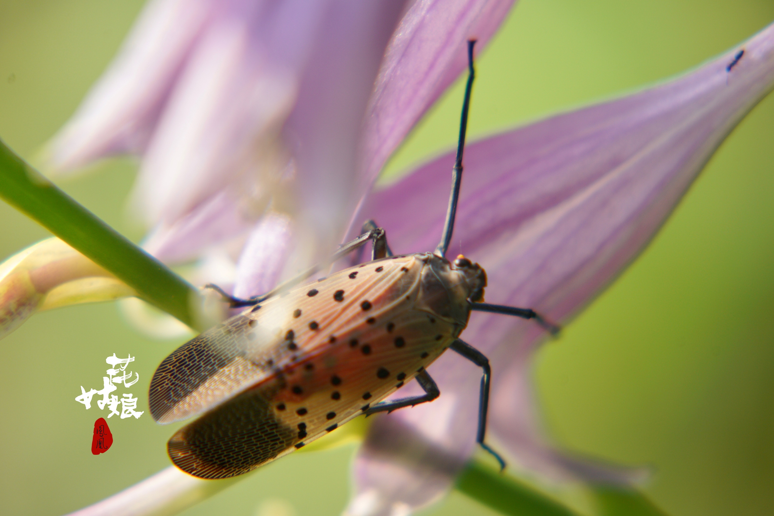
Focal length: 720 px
- Tell me how far into the scene the insect at (323, 350) sits, measured from the camera.
- The picture puts the insect at (323, 350) at a depth of 1.7 inches.
